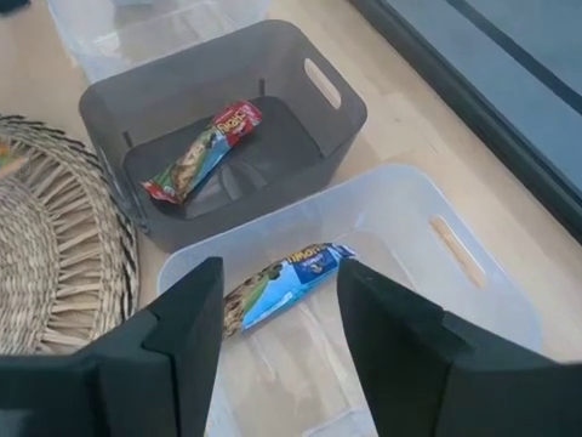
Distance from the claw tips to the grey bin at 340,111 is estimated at 0.259m.
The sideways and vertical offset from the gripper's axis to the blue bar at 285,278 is 0.022m to the right and 0.088m down.
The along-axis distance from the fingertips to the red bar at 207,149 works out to 0.259m.
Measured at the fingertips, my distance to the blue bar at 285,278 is 0.189m.
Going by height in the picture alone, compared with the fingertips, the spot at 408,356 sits lower.
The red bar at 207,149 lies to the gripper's left.
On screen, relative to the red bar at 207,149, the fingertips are lower.
